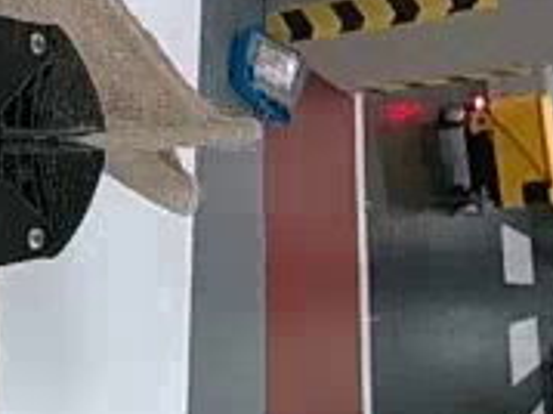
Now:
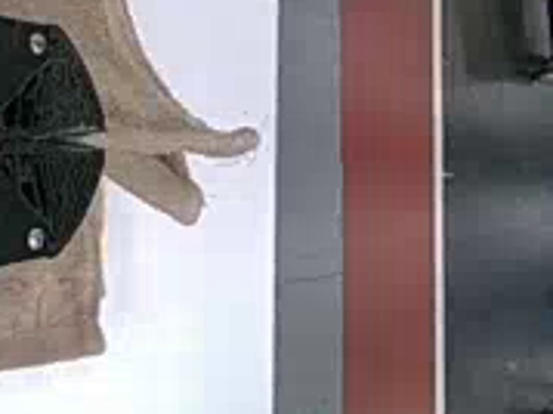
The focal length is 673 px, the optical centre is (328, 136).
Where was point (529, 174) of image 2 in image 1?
[455, 305]
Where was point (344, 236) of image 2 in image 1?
[268, 397]
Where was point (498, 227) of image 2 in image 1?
[427, 364]
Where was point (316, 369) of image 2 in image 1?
out of view
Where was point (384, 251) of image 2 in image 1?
[311, 408]
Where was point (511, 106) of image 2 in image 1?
[434, 239]
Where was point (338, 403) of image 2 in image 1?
out of view
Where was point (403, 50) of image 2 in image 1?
[327, 196]
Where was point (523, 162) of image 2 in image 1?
[449, 294]
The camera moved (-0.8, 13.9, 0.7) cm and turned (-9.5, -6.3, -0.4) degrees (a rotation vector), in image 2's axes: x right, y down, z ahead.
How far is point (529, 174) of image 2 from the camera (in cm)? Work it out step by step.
In image 1: (455, 305)
Lens distortion: small
With the camera's turn undone = (455, 305) rotated by (9.5, 6.3, 0.4) degrees = (528, 194)
Disparity in y = 194 - 174 = 20 px
Pixels from centre = 194 - 136 = 58 px
Depth = (focal length * move down - pixels from centre * move ahead) / disparity = (673 * 13.9 - 58 * 0.7) / 20 = (9354.7 - 40.6) / 20 = 9314.1 / 20 = 465.7 cm
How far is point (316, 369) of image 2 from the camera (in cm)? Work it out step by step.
In image 1: out of view, so can't triangulate
Estimated depth: about 218.5 cm
